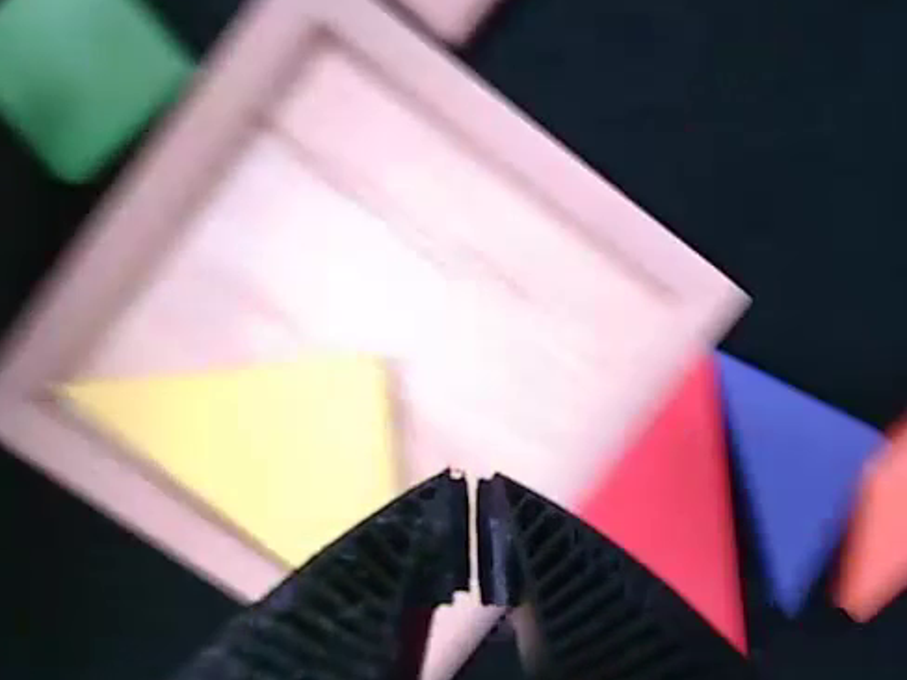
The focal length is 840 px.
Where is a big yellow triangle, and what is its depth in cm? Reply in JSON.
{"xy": [257, 443], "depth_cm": 19.3}
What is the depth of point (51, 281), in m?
0.187
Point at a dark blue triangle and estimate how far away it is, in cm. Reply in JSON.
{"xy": [787, 474], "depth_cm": 20.2}
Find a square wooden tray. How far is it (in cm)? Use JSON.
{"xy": [684, 288], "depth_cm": 19.7}
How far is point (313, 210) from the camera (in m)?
0.188
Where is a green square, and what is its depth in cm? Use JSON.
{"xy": [67, 58], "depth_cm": 18.0}
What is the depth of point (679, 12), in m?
0.190
